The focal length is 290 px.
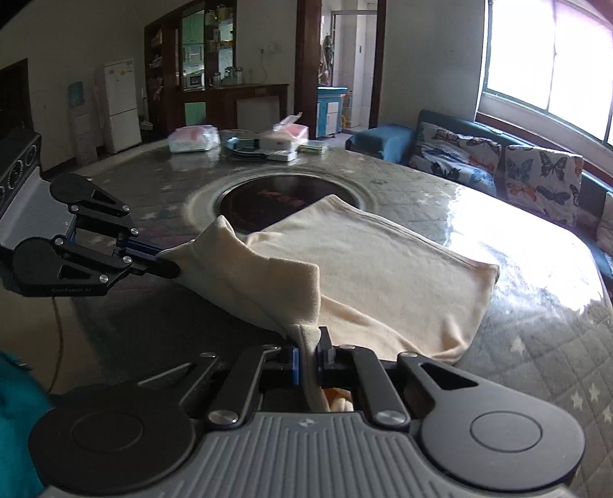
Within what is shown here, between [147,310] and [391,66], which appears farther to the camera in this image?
[391,66]

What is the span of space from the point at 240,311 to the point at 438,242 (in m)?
0.302

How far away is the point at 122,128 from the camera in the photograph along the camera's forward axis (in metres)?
3.042

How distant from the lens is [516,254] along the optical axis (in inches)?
14.84

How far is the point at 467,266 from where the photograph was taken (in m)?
0.335

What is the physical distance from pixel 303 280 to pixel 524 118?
2891mm

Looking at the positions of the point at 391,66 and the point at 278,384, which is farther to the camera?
the point at 391,66

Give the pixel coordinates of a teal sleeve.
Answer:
(15, 421)

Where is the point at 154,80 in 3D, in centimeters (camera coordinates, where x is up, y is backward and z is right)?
(295.6, -330.4, -245.5)

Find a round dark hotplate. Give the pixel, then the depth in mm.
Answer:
[283, 199], 488 mm

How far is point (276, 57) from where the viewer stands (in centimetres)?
229.8

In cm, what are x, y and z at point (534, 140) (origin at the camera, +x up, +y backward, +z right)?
(104.2, -160.2, 188.1)

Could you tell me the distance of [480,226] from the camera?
1.450 ft

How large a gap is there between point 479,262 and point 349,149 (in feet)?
4.427

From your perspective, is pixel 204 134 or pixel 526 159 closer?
pixel 204 134

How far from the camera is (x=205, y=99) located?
8.051 ft

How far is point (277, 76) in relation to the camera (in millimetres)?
2420

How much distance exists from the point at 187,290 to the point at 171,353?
0.279ft

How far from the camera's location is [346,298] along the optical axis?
11.43 inches
